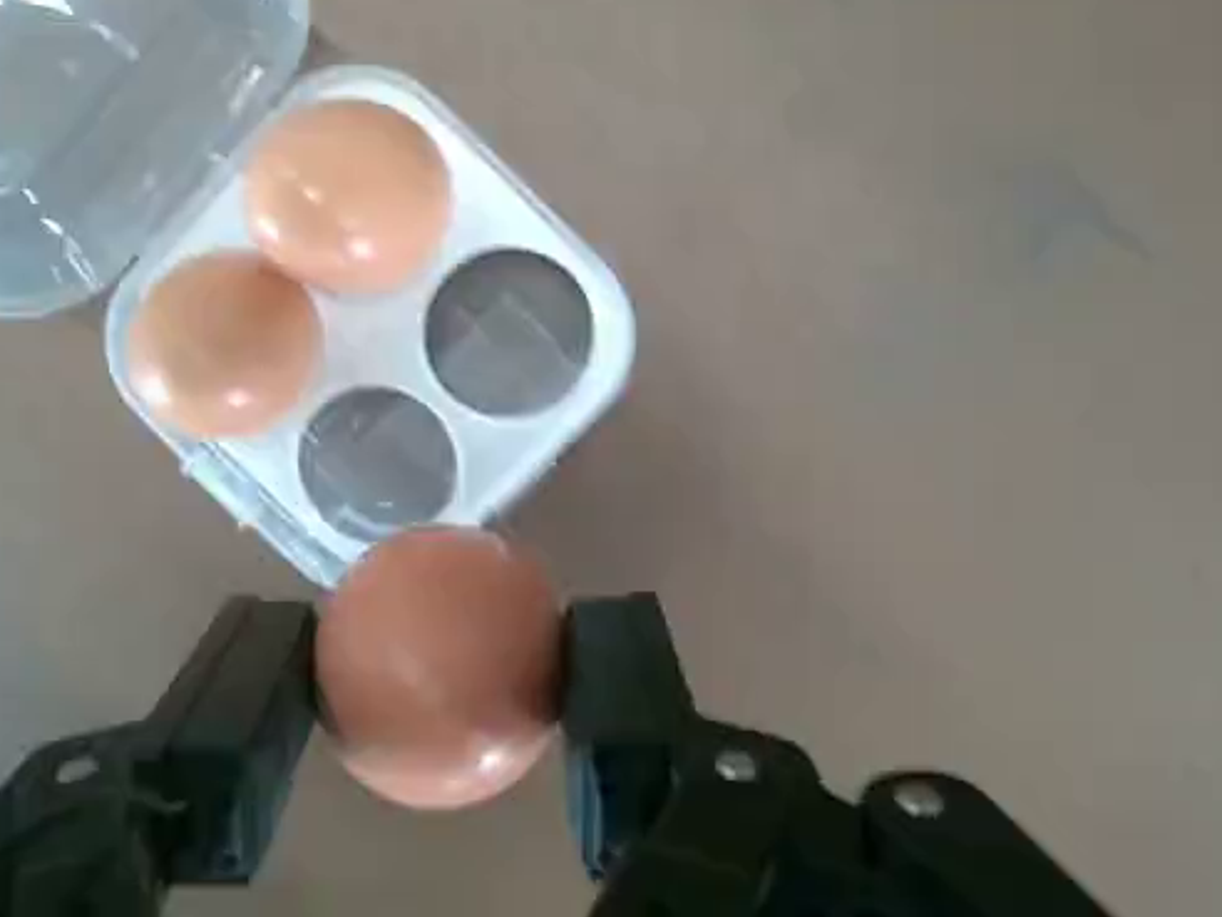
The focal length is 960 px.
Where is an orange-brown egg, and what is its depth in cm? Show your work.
Position in the image: (224, 336)
Opposite edges: (147, 293), (294, 399)
Apparent size = √((294 − 147)² + (399 − 293)²) = 181 px
Actual size ≈ 4.0 cm
Distance = focal length × actual size ÷ apparent size = 960 × 4.0 ÷ 181 = 21.2 cm
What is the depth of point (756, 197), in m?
0.248
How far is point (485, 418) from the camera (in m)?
0.229
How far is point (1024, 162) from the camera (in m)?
0.243
